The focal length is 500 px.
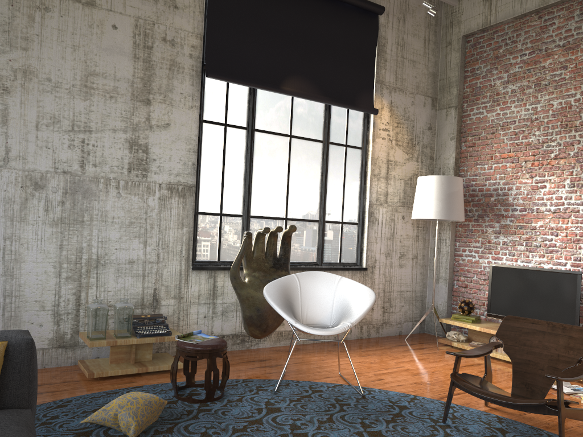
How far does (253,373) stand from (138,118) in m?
2.84

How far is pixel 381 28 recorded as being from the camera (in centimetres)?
691

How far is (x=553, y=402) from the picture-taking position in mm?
3351

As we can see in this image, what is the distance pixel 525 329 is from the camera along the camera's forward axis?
422cm

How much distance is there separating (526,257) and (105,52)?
5427 mm

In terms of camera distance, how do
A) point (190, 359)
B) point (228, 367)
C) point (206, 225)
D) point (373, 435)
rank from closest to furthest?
1. point (373, 435)
2. point (190, 359)
3. point (228, 367)
4. point (206, 225)

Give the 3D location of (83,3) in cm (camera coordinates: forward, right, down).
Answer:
(486, -200, -223)

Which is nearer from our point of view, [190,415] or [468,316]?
[190,415]

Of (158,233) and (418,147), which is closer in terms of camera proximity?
(158,233)

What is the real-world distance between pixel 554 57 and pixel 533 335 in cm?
382

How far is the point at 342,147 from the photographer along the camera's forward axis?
6.75 meters

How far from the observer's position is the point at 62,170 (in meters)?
4.81

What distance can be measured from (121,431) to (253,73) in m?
4.09

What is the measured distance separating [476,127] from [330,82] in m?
2.23

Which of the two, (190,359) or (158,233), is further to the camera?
(158,233)

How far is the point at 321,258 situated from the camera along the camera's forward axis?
6.58 meters

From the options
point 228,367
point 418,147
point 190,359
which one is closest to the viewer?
point 190,359

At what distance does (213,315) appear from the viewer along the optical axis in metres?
5.71

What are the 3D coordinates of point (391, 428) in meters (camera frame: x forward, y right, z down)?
(3.74, 0.74, 1.43)

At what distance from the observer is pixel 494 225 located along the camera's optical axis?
6.79m

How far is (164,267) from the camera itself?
5384 mm

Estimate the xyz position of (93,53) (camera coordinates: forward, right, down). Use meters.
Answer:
(4.92, -1.94, -1.77)

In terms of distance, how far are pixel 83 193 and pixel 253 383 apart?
2458mm
